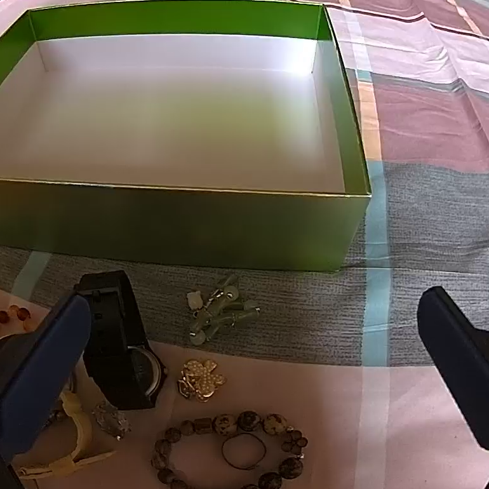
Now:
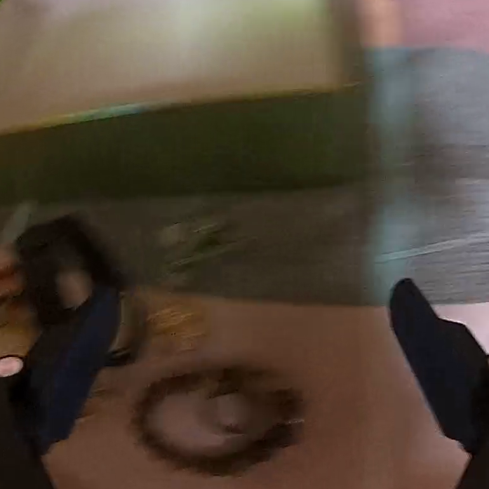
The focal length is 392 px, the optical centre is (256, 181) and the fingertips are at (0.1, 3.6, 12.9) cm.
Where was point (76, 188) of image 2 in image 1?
[96, 245]
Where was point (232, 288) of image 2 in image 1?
[245, 348]
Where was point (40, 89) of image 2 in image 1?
[60, 145]
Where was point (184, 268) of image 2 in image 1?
[203, 329]
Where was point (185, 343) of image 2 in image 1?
[205, 392]
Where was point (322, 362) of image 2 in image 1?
[322, 410]
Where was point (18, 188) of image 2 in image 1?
[38, 236]
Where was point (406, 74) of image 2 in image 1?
[388, 185]
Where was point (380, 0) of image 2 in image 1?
[368, 118]
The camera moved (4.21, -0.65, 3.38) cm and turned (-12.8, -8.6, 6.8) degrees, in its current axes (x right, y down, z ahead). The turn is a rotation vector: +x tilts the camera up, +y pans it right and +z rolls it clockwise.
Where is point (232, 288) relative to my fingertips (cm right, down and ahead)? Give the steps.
In image 1: (245, 348)
Lens distortion: large, but it has little effect on this depth
Without the rotation = (245, 348) rotated by (12.8, 8.6, -6.8) degrees = (317, 250)
Parallax in x = 317 - 232 = 85 px
Pixels from centre = 317 - 256 = 61 px
Depth = (focal length * move right - pixels from centre * move ahead) / parallax = (392 * 4.21 - 61 * 3.38) / 85 = (1650.32 - 206.18) / 85 = 1444.14 / 85 = 17.0 cm
Right of the camera = (x - centre x) * depth / focal length = (232 - 256) * 17.0 / 392 = -1.0 cm
Down from the camera = (y - centre y) * depth / focal length = (288 - 181) * 17.0 / 392 = 4.6 cm
From the fingertips = (right, down, depth) - fingertips = (-1.0, 4.6, 17.0) - (0.1, 3.6, 12.9) = (-1.1, 1.0, 4.1) cm
Would closing now pinch that exact spot? no
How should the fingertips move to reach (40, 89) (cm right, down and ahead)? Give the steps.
In image 1: (60, 145)
Lens distortion: too large to triangulate
Depth by eye: about 25.1 cm
Right of the camera: about -15.9 cm
Down from the camera: about -6.8 cm
From the fingertips = (right, down, depth) - fingertips = (-15.9, -6.8, 25.1) - (0.1, 3.6, 12.9) = (-16.0, -10.4, 12.2) cm
Would closing now pinch that exact spot? no
